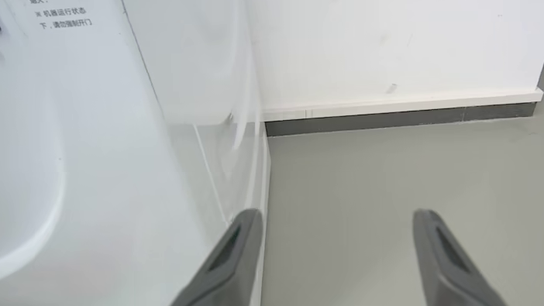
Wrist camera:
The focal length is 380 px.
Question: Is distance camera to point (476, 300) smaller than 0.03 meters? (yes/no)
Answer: no

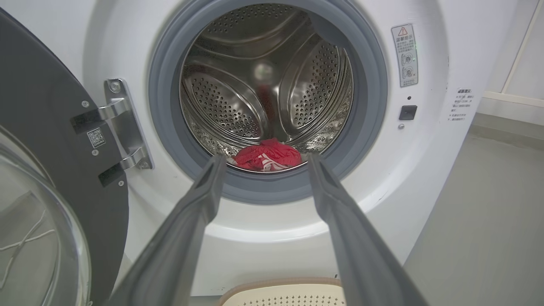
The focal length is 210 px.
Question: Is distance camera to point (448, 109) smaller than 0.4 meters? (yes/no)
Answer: yes

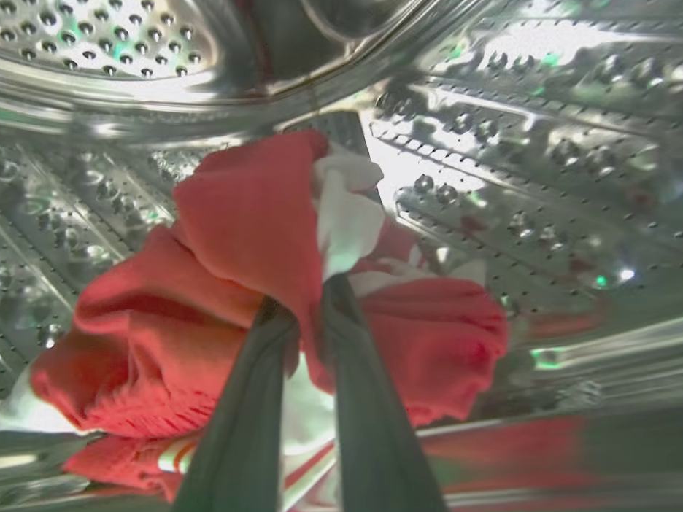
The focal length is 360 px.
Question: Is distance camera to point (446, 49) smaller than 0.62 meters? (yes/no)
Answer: yes

